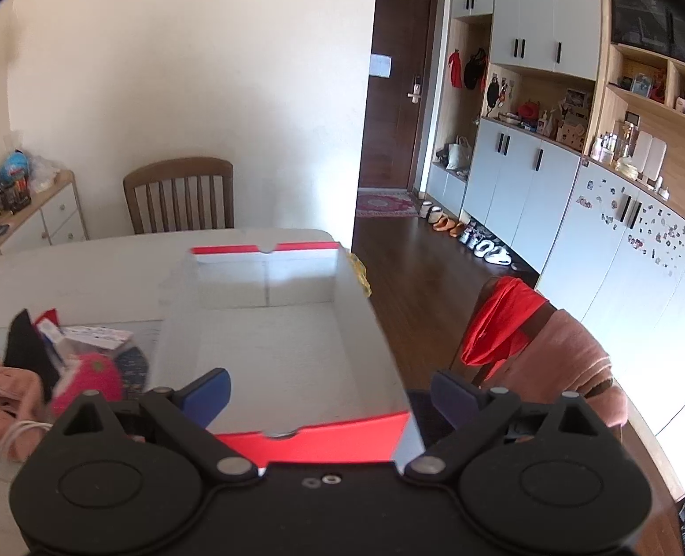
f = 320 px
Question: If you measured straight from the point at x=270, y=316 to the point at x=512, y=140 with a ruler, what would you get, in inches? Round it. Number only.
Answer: 85

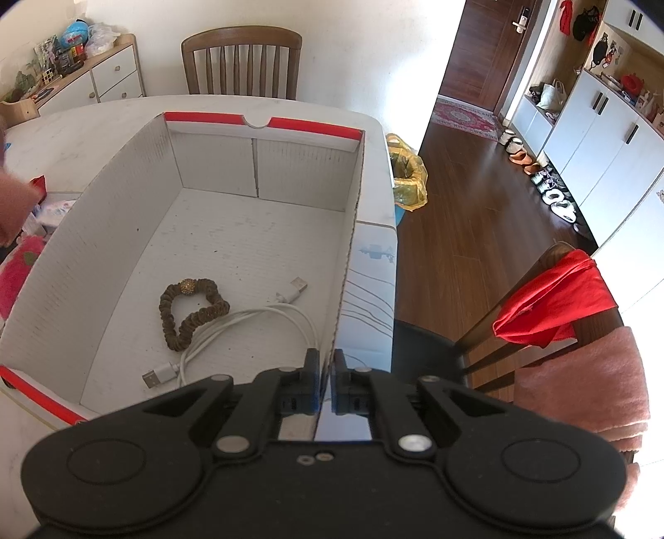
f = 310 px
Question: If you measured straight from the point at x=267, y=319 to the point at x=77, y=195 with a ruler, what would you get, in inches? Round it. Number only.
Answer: 14

